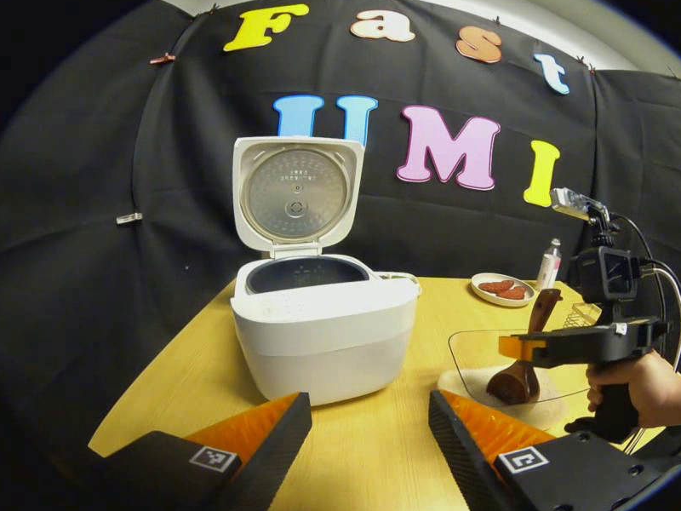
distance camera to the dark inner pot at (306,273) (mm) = 549
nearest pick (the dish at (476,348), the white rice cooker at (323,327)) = white rice cooker
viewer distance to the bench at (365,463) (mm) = 227
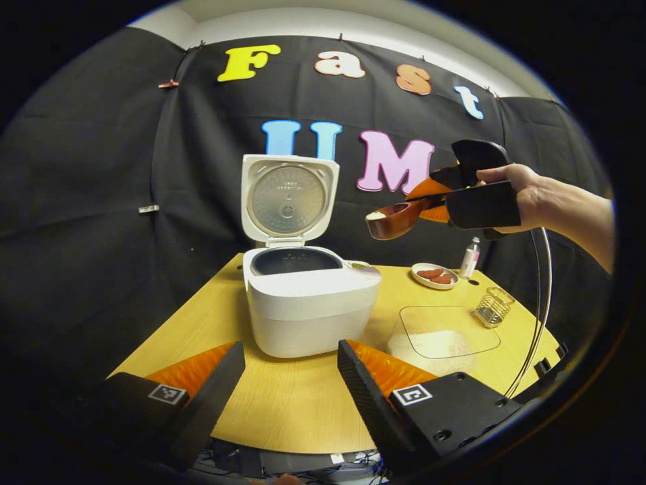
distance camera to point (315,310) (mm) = 314
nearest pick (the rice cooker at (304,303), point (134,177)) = rice cooker at (304,303)
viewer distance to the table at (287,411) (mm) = 223
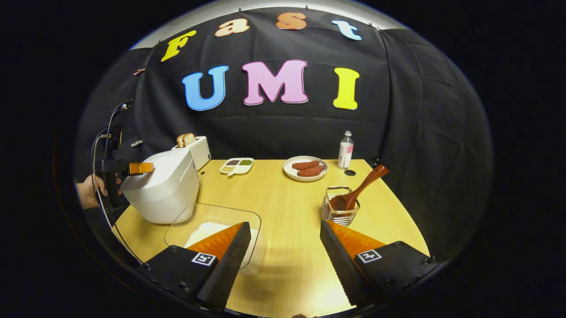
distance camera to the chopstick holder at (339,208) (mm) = 315
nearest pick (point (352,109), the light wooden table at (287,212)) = light wooden table at (287,212)
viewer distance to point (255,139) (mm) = 821
